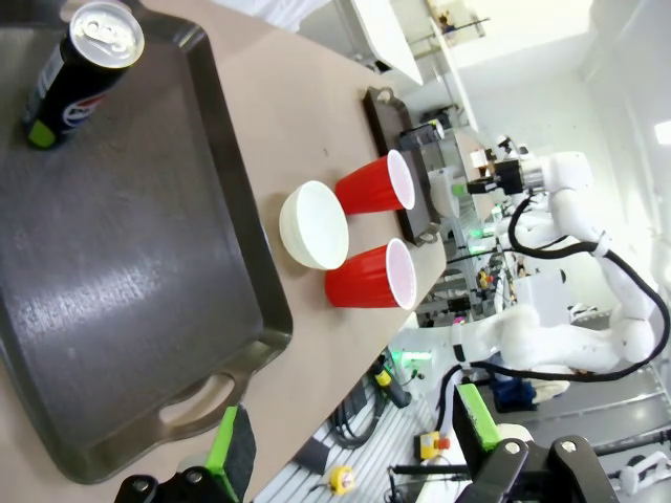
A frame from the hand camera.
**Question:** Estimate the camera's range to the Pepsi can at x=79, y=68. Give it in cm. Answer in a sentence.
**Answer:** The Pepsi can at x=79, y=68 is at a depth of 16 centimetres.

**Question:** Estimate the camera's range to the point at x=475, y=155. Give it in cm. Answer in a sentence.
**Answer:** The point at x=475, y=155 is at a depth of 252 centimetres.

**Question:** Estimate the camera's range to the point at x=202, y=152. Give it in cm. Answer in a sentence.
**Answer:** The point at x=202, y=152 is at a depth of 37 centimetres.

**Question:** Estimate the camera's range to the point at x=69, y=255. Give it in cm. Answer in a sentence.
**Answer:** The point at x=69, y=255 is at a depth of 23 centimetres.

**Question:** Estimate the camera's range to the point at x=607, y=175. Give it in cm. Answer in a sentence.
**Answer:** The point at x=607, y=175 is at a depth of 346 centimetres.

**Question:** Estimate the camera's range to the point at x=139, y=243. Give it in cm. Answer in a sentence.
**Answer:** The point at x=139, y=243 is at a depth of 29 centimetres.

